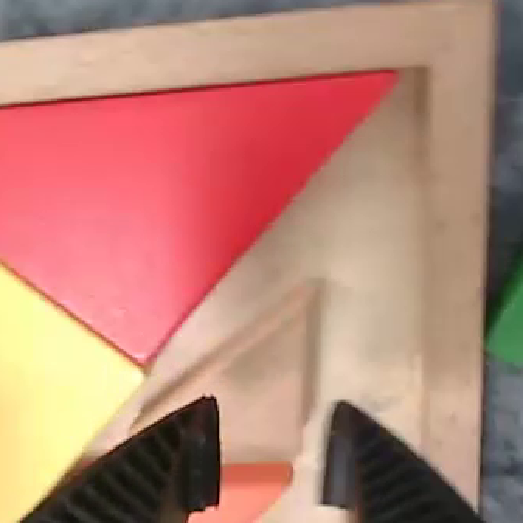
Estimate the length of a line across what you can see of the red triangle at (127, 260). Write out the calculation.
Real size ≈ 4.9 cm
Opposite edges: (112, 96), (137, 361)
Apparent size = √((137 - 112)² + (361 - 96)²) = 266 px
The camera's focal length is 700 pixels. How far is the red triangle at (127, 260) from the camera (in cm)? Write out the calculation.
Depth = focal length × real size / apparent size = 700 × 4.9 / 266 = 12.9 cm
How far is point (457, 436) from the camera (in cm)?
14.0
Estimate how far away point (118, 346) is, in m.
0.137
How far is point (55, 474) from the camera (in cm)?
15.0
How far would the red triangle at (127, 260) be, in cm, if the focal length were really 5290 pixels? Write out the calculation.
Depth = focal length × real size / apparent size = 5290 × 4.9 / 266 = 97.4 cm
